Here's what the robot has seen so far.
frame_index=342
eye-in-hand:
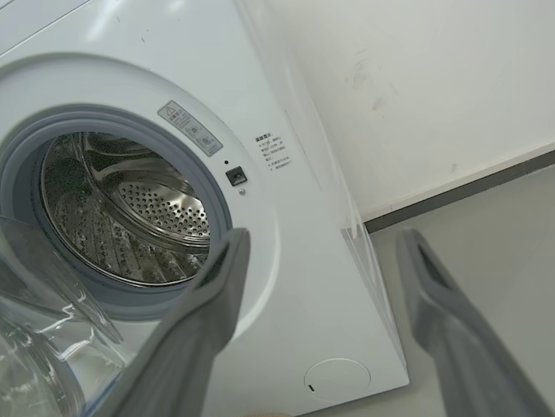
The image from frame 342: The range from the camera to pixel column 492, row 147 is 40.5 inches.
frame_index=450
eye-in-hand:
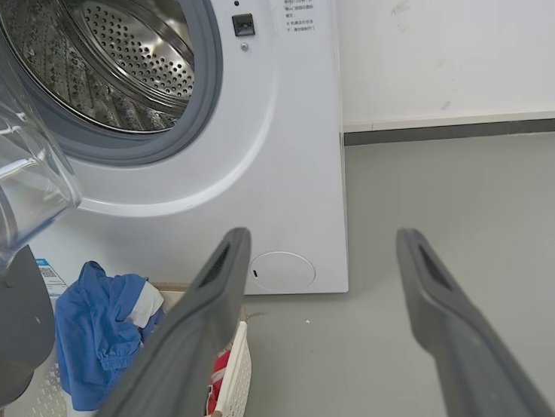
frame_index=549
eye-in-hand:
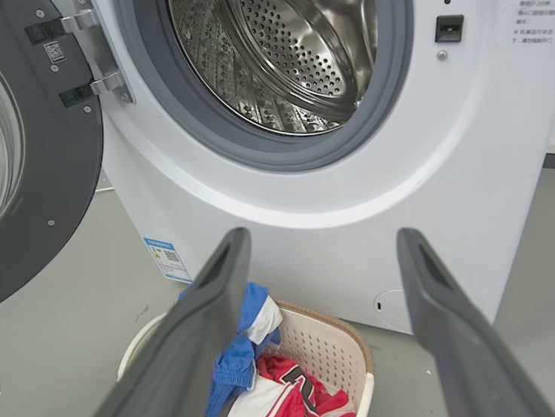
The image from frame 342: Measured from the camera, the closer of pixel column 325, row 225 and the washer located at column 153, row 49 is the washer located at column 153, row 49.
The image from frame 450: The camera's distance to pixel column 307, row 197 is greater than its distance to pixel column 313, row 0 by 6.3 inches.
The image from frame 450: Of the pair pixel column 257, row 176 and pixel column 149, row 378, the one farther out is pixel column 257, row 176.
